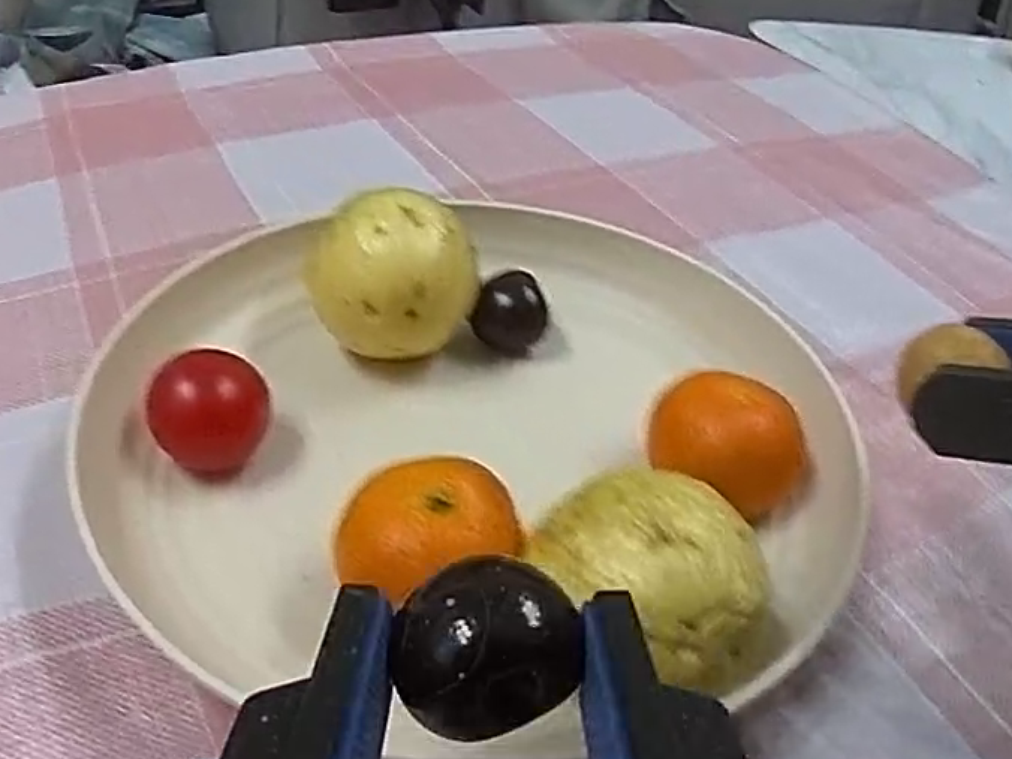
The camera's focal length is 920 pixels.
1. need width of the dark round fruit at pixel <488, 642>
(in inches)
That'd be about 1.0 in.
2. need width of the red tomato at pixel <205, 406>
(in inches)
That'd be about 1.2 in.
3. Which has the lower depth value, the dark round fruit at pixel <488, 642> or the cream plate at pixel <222, 569>?
Should be the dark round fruit.
